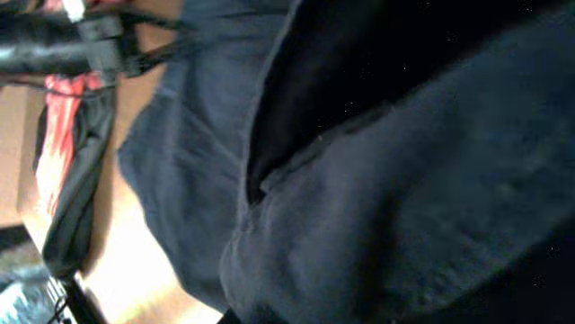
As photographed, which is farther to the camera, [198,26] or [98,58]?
[198,26]

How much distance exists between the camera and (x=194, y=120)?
0.33m

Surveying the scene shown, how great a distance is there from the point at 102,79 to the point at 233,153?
15.0cm

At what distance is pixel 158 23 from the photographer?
1.030ft

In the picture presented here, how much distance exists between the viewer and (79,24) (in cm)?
26.4

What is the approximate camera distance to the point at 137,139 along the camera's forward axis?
0.38 metres

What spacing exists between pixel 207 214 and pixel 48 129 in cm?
45.9

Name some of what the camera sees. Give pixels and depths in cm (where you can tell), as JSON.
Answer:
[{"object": "red T-shirt", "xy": [63, 117], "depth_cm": 49.5}, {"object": "shorts", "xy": [405, 181]}]

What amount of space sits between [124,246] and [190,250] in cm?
18.6

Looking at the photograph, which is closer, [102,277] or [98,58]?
[98,58]

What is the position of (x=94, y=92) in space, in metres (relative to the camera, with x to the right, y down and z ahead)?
(-0.302, -0.109, 0.459)

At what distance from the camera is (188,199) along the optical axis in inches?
12.91

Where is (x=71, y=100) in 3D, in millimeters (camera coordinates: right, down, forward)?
(-350, -99, 473)

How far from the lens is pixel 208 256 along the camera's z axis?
12.17 inches

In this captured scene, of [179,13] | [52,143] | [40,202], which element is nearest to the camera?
[179,13]

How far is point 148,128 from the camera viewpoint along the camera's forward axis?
375mm

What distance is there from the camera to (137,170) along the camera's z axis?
0.38 metres

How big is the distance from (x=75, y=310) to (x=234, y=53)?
0.54 m
